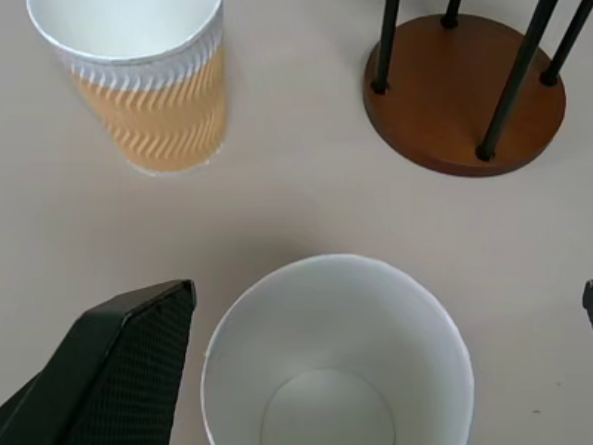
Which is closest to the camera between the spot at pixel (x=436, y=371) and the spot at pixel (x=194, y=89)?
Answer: The spot at pixel (x=436, y=371)
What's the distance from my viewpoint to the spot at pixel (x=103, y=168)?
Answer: 29 centimeters
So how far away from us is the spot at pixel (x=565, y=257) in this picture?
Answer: 26 centimeters
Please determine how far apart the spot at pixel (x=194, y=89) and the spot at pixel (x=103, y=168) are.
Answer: 8 centimeters
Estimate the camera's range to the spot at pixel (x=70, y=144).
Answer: 30 centimeters
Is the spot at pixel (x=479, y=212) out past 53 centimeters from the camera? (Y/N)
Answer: N
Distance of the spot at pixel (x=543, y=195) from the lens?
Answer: 28 centimeters
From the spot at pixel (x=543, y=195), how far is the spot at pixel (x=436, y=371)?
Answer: 15 centimeters
